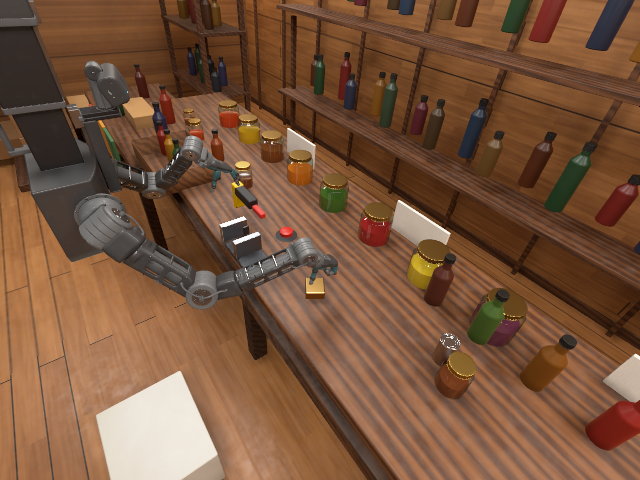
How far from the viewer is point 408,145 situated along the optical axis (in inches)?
99.60

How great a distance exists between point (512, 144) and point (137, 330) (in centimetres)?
294.3

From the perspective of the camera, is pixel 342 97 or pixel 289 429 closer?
pixel 289 429

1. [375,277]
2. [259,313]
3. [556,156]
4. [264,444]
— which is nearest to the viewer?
[259,313]

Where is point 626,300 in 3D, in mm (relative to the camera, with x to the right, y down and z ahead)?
(2066, 408, 2278)

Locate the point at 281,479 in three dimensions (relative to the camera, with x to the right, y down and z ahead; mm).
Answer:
(-184, 1146, 1617)

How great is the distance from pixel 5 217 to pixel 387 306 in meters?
3.458

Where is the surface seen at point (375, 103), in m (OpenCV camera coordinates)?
(0.431, -1.059, 2.621)

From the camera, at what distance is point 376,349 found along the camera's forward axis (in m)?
1.245

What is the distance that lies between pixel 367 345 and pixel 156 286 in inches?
72.48

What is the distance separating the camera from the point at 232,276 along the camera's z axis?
3.552 ft

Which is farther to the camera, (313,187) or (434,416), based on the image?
(313,187)

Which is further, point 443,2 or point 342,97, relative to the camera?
point 342,97

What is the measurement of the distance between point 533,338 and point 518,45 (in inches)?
78.85

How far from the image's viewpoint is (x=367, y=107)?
3.580 metres

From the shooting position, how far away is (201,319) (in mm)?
2283

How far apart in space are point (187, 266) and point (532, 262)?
2.684m

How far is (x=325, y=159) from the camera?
4187 millimetres

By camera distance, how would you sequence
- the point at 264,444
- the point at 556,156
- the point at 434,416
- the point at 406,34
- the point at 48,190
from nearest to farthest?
the point at 48,190 < the point at 434,416 < the point at 264,444 < the point at 406,34 < the point at 556,156

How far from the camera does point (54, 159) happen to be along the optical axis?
950mm

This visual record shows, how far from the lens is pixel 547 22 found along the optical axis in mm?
1503

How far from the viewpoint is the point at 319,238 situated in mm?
1714

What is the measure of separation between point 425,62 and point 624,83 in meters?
1.670
